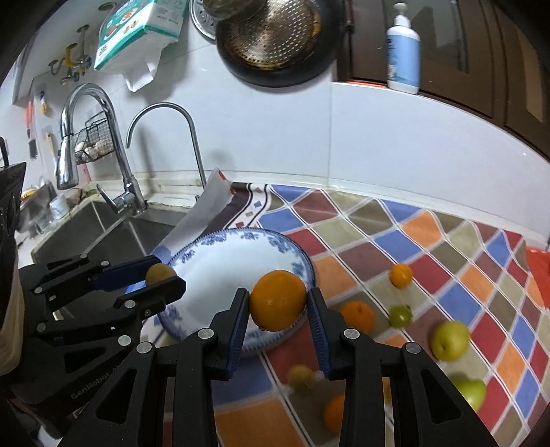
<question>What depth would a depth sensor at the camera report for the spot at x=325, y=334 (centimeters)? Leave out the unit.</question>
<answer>7.8</answer>
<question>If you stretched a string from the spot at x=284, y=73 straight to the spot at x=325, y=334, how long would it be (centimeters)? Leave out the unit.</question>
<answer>36.1</answer>
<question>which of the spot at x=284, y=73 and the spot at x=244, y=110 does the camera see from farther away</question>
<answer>spot at x=244, y=110</answer>
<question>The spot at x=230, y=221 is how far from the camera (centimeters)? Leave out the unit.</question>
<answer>39.8</answer>
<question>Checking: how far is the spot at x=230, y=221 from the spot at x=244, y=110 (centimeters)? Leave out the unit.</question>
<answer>22.2</answer>
